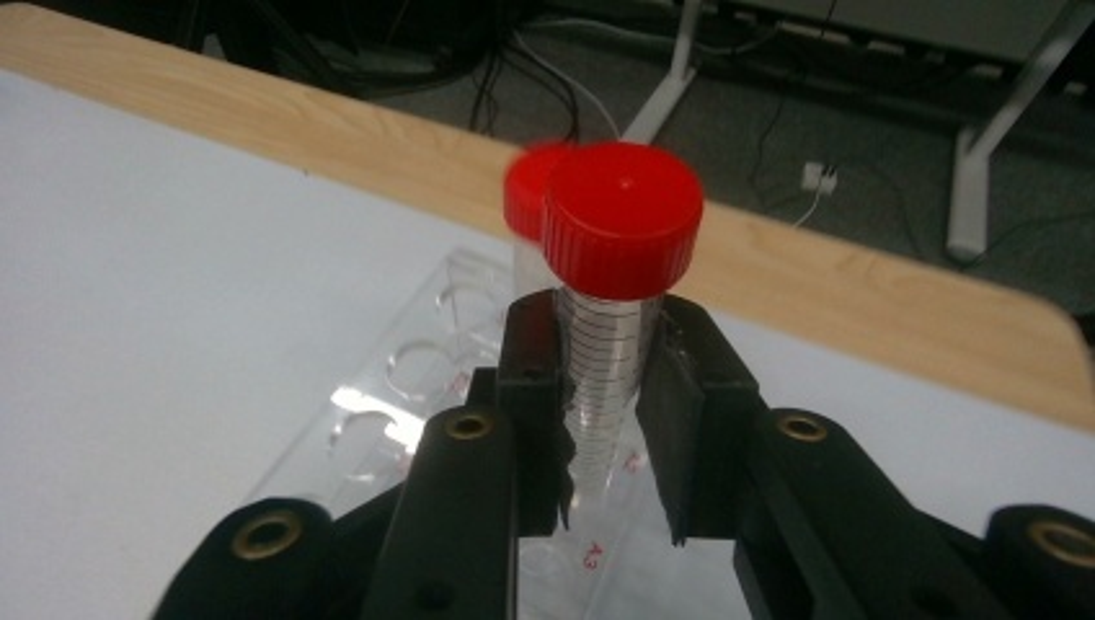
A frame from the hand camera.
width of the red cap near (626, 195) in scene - 1.8 centimeters
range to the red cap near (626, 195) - 6.6 centimeters
